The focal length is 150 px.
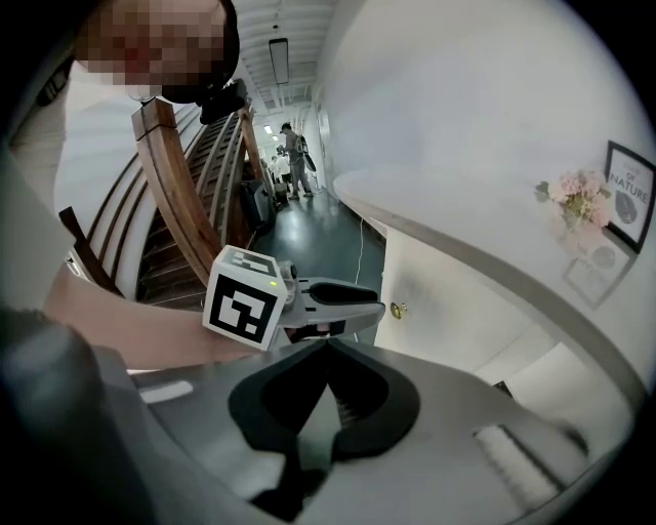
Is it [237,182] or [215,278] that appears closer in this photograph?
[215,278]

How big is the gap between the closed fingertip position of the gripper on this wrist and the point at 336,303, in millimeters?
68

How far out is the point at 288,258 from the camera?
5.006 feet

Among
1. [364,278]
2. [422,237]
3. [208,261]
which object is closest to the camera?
[422,237]

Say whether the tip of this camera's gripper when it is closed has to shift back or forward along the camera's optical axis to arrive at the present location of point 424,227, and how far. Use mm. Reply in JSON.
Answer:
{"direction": "back", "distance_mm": 43}

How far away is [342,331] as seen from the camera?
0.163 meters

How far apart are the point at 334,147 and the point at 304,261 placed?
6.389ft

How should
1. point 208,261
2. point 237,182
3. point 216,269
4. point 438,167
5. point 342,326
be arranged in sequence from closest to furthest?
1. point 216,269
2. point 342,326
3. point 438,167
4. point 208,261
5. point 237,182

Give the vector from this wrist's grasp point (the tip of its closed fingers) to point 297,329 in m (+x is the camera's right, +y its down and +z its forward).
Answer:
(-0.027, 0.020, 0.051)

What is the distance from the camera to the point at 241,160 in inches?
68.28

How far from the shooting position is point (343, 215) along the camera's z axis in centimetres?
220.8

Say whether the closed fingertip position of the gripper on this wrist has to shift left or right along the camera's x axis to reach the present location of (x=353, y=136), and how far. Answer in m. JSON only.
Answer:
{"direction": "right", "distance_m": 0.261}

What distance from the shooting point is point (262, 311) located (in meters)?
0.114

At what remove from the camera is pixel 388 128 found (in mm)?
813

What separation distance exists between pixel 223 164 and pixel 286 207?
189.4 centimetres

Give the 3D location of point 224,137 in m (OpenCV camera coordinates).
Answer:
(-0.993, -1.186, 1.065)

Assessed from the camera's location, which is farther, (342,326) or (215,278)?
(342,326)

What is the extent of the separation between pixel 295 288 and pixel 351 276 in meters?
1.073

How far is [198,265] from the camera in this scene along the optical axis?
2.305 feet

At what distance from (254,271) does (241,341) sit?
6.7 cm

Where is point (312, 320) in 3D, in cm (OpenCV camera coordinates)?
(-1.7, 5.7, 14.5)

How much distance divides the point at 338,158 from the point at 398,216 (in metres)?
2.521

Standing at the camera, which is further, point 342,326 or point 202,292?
point 202,292

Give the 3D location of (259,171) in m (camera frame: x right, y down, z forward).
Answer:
(-1.120, -1.462, 2.161)

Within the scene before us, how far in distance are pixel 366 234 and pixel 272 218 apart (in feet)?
4.792

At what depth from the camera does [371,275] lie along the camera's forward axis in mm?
1183

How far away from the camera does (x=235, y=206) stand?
1.435 metres
